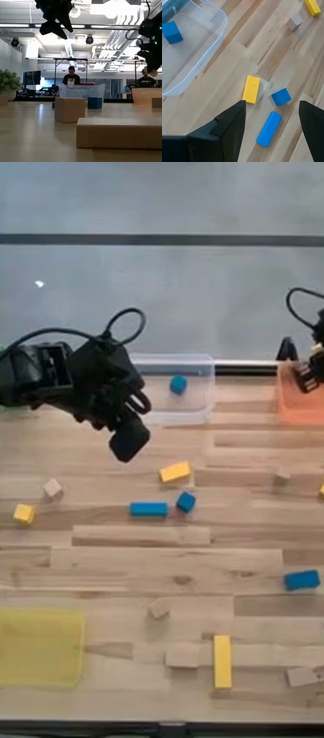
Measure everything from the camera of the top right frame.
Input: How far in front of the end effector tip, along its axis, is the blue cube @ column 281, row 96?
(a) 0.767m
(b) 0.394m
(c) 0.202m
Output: (c)
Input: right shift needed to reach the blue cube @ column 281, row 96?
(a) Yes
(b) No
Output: (a)
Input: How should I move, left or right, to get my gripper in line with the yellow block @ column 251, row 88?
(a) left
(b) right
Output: (a)
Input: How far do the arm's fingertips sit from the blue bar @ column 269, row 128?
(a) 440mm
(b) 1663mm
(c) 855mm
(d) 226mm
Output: (d)
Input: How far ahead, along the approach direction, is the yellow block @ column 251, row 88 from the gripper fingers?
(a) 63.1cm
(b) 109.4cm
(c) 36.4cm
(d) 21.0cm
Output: (d)
